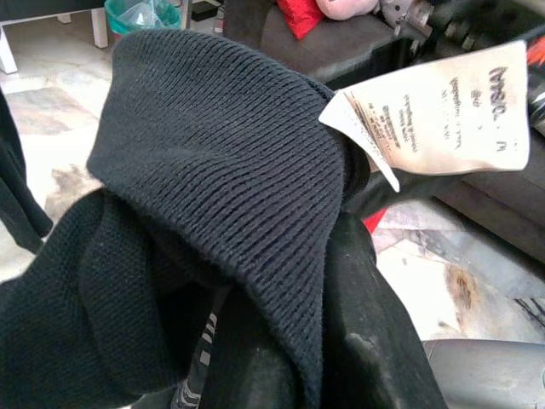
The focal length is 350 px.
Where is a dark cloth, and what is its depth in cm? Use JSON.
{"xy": [216, 162], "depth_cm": 6.5}
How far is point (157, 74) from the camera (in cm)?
8.5
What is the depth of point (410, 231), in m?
1.007
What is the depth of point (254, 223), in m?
0.060
